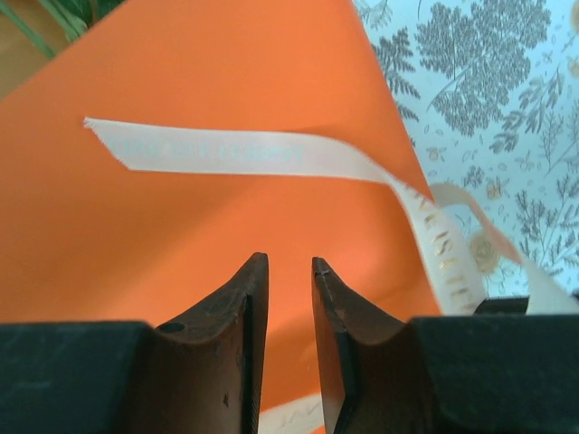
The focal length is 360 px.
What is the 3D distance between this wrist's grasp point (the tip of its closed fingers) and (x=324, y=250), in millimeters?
77

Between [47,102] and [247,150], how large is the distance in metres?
0.100

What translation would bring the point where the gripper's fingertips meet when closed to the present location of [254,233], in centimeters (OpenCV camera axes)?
(-2.0, -0.9, 5.9)

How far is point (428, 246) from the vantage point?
18.5 centimetres

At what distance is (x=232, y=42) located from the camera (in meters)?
0.189

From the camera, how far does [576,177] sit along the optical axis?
1.066 ft

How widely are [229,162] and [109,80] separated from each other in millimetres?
72

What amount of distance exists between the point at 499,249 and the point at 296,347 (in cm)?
20.2

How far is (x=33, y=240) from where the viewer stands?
0.580ft

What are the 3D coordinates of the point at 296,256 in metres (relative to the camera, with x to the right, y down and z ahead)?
(0.006, 0.024, 0.217)

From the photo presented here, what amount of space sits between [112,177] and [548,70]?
0.366 metres

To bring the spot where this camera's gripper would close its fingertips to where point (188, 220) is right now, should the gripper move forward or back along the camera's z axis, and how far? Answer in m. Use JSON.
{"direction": "forward", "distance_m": 0.048}

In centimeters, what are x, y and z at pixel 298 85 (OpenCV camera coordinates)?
(0.7, -7.6, 20.4)

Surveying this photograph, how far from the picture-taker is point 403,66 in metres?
0.271

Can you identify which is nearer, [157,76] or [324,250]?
[157,76]

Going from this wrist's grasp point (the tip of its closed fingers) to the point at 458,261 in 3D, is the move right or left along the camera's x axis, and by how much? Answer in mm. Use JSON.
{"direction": "right", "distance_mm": 90}

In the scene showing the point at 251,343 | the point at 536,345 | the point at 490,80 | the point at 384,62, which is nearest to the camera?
the point at 536,345

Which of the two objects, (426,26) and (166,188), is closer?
(166,188)

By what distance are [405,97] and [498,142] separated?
0.097 metres

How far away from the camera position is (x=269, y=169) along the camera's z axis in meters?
0.207

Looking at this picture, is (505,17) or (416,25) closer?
(416,25)

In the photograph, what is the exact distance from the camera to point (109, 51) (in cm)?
17.5

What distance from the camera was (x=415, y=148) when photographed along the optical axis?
0.904 ft

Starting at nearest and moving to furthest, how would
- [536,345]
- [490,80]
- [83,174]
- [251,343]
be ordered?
[536,345] < [251,343] < [83,174] < [490,80]

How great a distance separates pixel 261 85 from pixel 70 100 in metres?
0.097

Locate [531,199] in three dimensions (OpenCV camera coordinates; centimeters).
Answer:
(21.7, -1.6, 31.0)

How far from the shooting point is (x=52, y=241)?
17.9cm
